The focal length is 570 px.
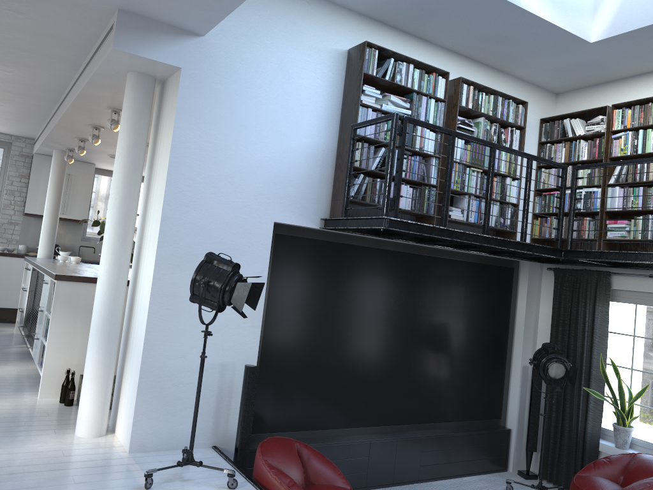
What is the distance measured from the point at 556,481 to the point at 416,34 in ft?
16.4

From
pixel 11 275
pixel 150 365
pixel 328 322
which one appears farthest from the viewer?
pixel 11 275

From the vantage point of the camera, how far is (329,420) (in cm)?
533

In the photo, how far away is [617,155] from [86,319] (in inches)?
225

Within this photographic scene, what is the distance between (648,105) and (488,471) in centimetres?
427

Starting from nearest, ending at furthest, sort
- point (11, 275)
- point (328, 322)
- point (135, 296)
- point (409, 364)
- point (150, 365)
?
1. point (150, 365)
2. point (135, 296)
3. point (328, 322)
4. point (409, 364)
5. point (11, 275)

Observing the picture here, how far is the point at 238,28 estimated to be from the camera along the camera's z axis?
4764mm

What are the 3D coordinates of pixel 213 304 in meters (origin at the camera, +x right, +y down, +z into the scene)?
(-0.78, 0.57, 3.90)

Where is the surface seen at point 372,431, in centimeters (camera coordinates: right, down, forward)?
(45, 207, 559)

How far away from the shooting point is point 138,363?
436cm

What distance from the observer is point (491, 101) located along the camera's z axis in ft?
19.7

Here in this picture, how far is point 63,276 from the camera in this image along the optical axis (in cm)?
553

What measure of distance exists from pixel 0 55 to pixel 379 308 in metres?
4.59

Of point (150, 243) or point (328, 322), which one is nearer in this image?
point (150, 243)

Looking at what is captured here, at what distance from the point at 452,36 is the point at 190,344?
387cm

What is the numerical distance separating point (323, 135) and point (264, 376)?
7.31 ft

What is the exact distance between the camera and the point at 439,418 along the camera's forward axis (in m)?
6.06

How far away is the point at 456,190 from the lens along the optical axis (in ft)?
18.6

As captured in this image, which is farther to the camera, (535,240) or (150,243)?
(535,240)

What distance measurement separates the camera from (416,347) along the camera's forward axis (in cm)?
590

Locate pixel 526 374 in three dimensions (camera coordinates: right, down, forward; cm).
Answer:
(234, 178, 663)

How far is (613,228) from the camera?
19.2 ft

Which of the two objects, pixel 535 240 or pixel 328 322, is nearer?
pixel 328 322
